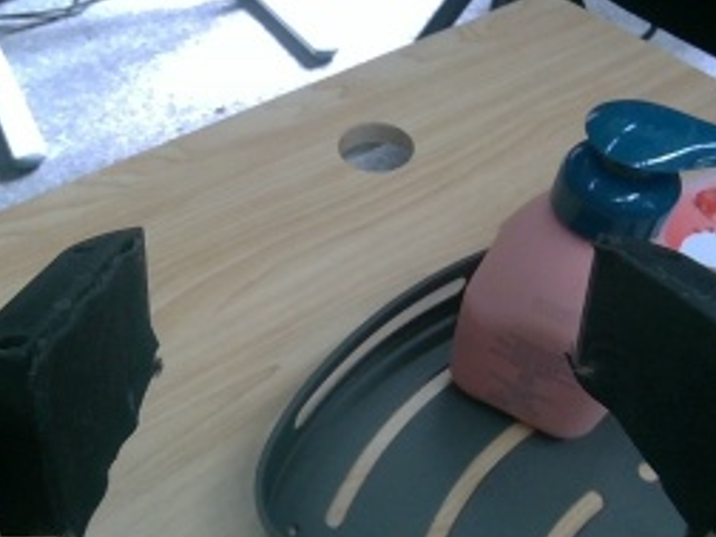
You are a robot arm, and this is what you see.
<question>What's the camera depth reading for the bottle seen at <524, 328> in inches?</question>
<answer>Around 9.2 in.</answer>
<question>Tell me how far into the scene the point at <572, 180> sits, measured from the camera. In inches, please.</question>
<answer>Around 8.2 in.</answer>
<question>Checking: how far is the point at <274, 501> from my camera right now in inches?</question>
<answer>Around 10.1 in.</answer>
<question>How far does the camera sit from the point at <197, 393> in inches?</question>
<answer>Around 11.6 in.</answer>
